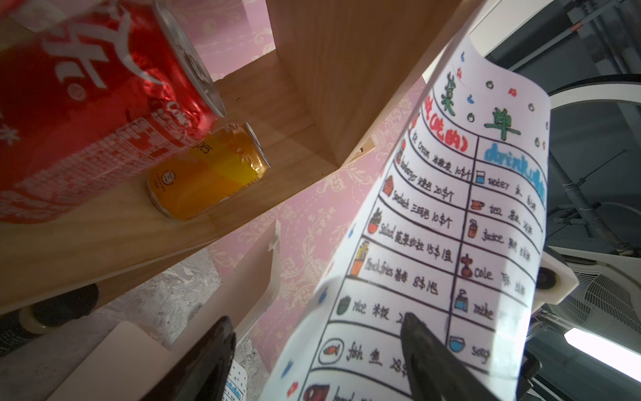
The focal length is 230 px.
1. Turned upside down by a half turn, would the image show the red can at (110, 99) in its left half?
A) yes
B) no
B
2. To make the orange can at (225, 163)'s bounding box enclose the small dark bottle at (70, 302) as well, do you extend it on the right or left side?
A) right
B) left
B
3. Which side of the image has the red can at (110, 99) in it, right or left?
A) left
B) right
A
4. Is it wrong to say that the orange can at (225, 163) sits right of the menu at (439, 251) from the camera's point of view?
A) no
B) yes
B
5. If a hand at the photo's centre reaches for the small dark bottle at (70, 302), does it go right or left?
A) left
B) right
A
